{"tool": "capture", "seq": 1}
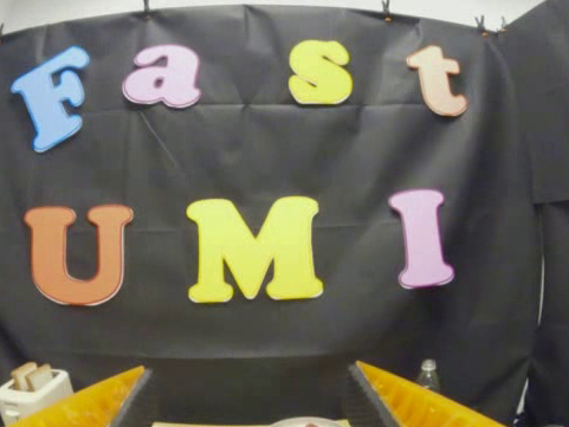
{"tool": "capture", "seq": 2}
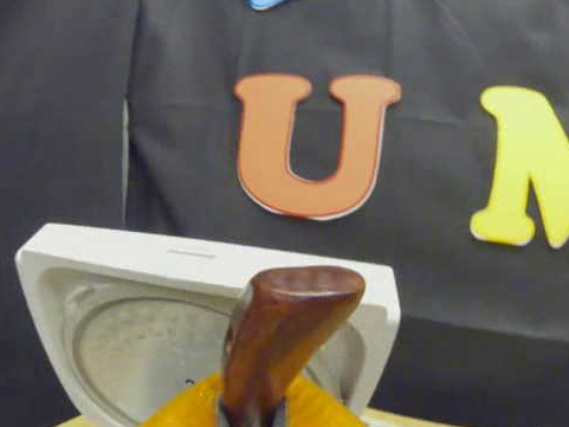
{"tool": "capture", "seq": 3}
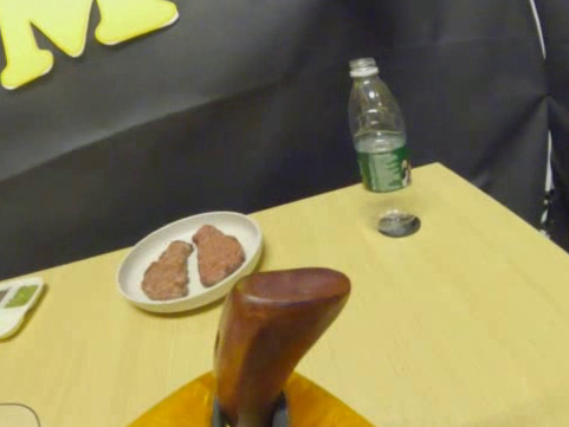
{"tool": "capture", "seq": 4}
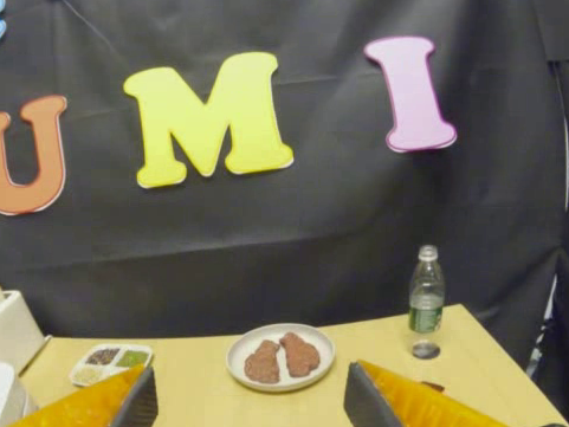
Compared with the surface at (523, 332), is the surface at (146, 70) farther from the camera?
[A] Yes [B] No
[B]
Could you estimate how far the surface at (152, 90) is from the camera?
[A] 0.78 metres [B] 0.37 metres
[A]
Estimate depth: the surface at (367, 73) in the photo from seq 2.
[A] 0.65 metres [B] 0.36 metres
[A]
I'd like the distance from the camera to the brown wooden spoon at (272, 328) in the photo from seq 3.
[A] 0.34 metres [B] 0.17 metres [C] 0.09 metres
[C]
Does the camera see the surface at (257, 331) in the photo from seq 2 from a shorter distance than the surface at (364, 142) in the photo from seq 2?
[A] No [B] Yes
[B]
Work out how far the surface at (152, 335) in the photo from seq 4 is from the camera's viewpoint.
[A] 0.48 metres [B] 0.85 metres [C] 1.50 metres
[B]
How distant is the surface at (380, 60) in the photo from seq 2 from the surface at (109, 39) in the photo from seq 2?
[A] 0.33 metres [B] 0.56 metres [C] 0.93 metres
[B]
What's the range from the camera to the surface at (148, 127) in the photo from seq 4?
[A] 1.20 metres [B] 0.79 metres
[B]
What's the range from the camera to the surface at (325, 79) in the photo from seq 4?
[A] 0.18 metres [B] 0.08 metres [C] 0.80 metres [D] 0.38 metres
[C]
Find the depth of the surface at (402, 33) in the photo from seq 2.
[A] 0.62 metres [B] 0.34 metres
[A]
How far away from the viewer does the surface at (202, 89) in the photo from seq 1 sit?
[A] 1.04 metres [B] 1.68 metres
[A]
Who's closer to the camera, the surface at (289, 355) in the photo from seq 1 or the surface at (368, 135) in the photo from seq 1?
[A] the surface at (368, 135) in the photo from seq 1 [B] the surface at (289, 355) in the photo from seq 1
[B]
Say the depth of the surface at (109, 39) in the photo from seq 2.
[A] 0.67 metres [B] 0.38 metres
[A]
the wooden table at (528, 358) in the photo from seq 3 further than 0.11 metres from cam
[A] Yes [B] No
[A]
